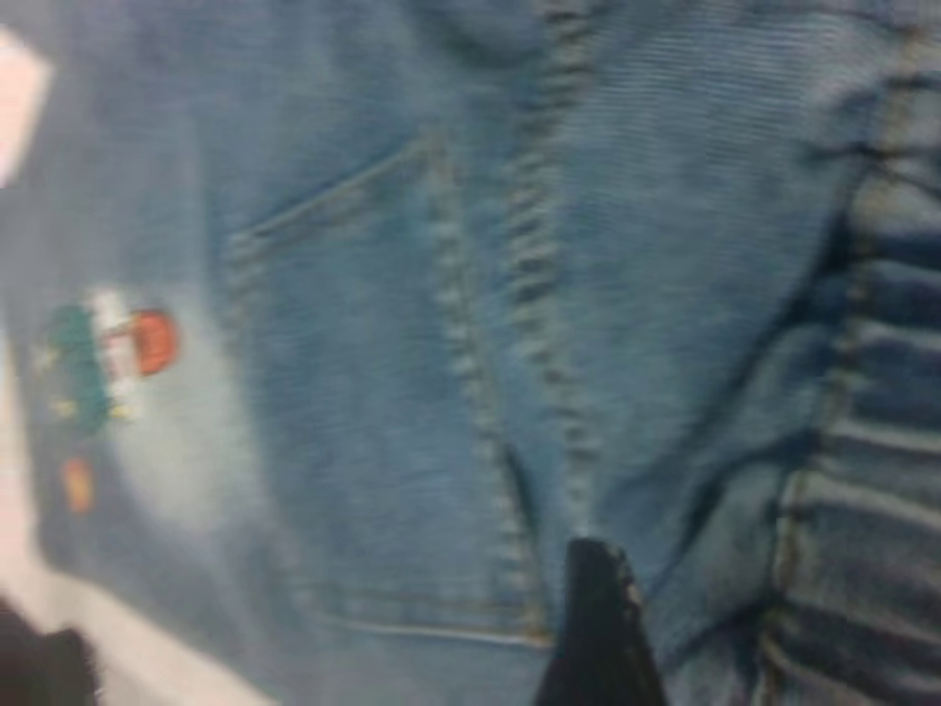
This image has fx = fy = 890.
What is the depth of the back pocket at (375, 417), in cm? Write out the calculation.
Actual size ≈ 11.7 cm
Edge pixels: (327, 191), (421, 627)
Apparent size = √((421 - 327)² + (627 - 191)²) = 446 px
Depth = focal length × actual size / apparent size = 890 × 11.7 / 446 = 23.3 cm
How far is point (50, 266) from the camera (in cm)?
41.0
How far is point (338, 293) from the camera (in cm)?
23.7
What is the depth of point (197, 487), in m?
0.33
